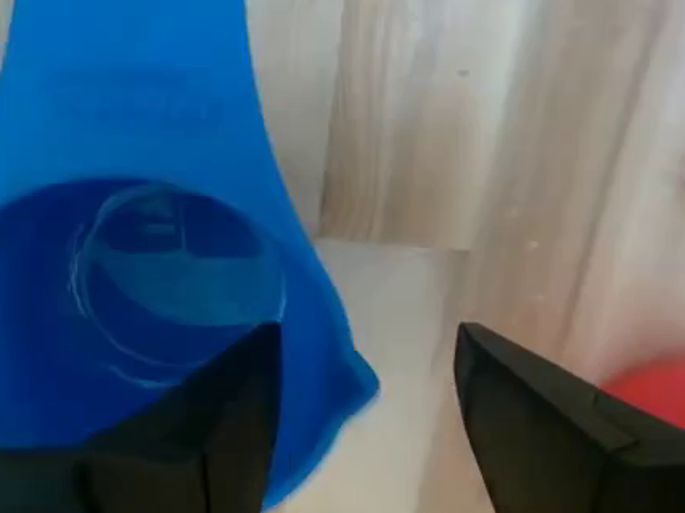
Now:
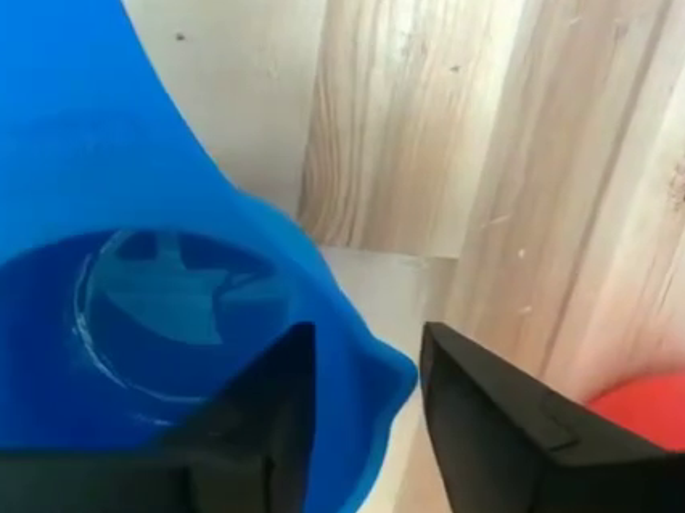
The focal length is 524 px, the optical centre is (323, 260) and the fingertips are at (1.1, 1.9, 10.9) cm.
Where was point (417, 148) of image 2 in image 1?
[428, 151]
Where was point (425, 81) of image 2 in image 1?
[434, 86]
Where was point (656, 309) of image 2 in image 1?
[668, 296]
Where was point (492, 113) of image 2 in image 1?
[499, 113]
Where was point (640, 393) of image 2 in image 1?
[656, 378]
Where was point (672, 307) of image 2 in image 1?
[684, 294]
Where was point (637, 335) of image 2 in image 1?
[649, 321]
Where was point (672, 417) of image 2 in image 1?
out of view
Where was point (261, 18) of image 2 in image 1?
[284, 36]
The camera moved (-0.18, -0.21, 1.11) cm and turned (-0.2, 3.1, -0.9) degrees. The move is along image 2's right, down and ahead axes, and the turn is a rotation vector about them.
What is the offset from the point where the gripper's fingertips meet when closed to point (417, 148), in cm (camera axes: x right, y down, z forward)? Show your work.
In image 1: (428, 151)
Lens distortion: small
With the camera's turn undone = (428, 151) rotated by (0.2, -3.1, 0.9) degrees = (401, 152)
Shift in x = 401 − 417 = -16 px
Pixels from centre = 401 − 323 = 78 px
Depth = (focal length × move right − pixels from centre × move ahead) ÷ shift = (524 × (-0.18) − 78 × 1.11) ÷ (-16) = (-94.32 − 86.58) ÷ (-16) = -180.9 ÷ (-16) = 11.3 cm
Right of the camera = (x − centre x) × depth ÷ focal length = (417 − 323) × 11.3 ÷ 524 = 2.0 cm
Down from the camera = (y − centre y) × depth ÷ focal length = (148 − 260) × 11.3 ÷ 524 = -2.4 cm
From the fingertips = (right, down, depth) − fingertips = (2.0, -2.4, 11.3) − (1.1, 1.9, 10.9) = (0.9, -4.3, 0.4) cm
Between the fingers? no
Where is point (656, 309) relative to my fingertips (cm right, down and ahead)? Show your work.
In image 1: (668, 296)
Lens distortion: small
With the camera's turn undone = (668, 296) rotated by (0.2, -3.1, 0.9) degrees = (628, 298)
Shift in x = 628 − 656 = -28 px
Pixels from centre = 628 − 323 = 305 px
Depth = (focal length × move right − pixels from centre × move ahead) ÷ shift = (524 × (-0.18) − 305 × 1.11) ÷ (-28) = (-94.32 − 338.55) ÷ (-28) = -432.87 ÷ (-28) = 15.5 cm
Right of the camera ≈ 10.0 cm
Down from the camera ≈ 1.5 cm
From the fingertips = (right, down, depth) − fingertips = (10.0, 1.5, 15.5) − (1.1, 1.9, 10.9) = (8.9, -0.4, 4.6) cm
Between the fingers? no
